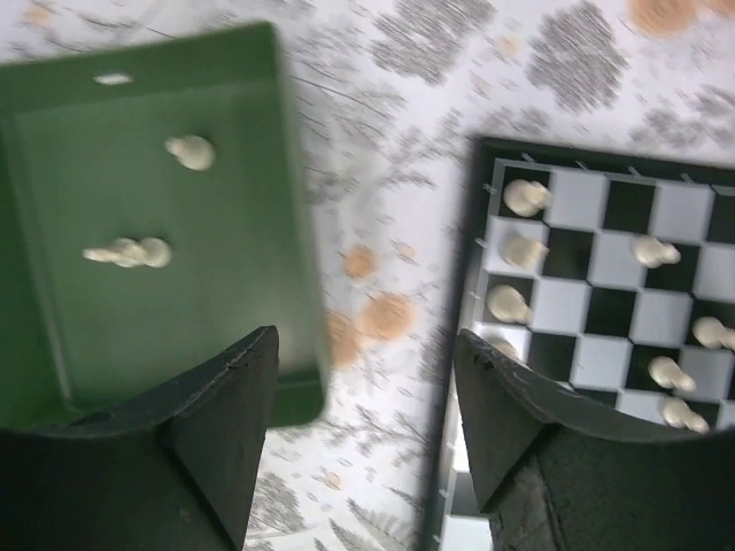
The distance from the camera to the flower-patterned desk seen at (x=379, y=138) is 10.7 in.
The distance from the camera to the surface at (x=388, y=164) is 10.8 in.
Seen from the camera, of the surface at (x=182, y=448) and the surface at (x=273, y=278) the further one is the surface at (x=273, y=278).
